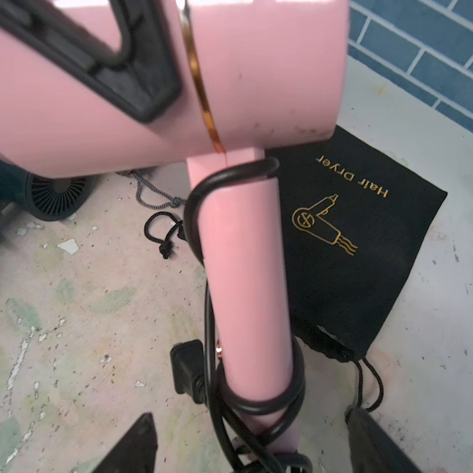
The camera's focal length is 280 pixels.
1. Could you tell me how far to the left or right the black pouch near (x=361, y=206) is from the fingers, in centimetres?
It's 12.8 centimetres right.
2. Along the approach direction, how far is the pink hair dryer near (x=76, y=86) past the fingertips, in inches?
It's 1.1 inches.
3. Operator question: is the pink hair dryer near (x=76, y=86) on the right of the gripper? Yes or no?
no
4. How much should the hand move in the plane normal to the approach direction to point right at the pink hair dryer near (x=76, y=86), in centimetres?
It's 4.9 centimetres left and 9.3 centimetres up.
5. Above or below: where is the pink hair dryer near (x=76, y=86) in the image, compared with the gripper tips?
In the image, the pink hair dryer near (x=76, y=86) is above the gripper tips.
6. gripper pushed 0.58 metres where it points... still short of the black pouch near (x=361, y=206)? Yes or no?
no
